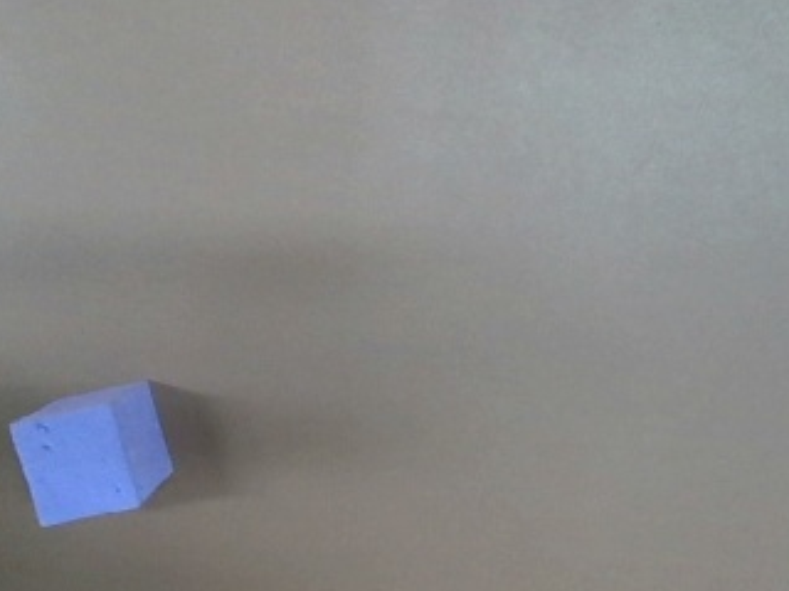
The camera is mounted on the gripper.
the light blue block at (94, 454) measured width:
8 cm
